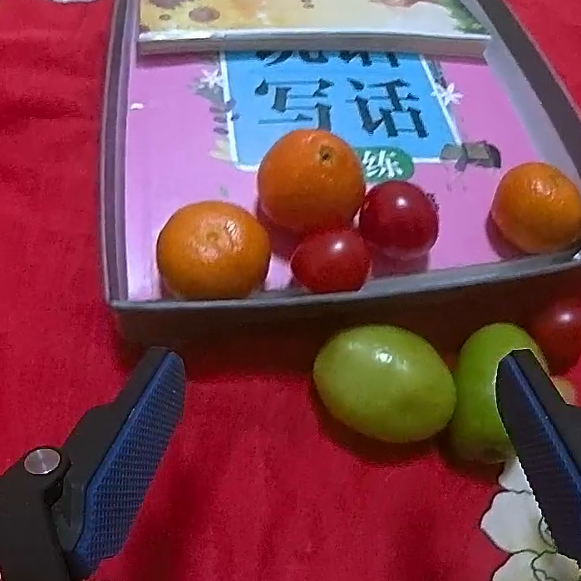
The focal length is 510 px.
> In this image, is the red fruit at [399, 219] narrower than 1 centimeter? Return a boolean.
False
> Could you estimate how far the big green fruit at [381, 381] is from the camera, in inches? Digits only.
6.4
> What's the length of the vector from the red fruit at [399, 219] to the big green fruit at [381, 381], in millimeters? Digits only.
61
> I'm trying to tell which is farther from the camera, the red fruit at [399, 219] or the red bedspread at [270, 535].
red fruit
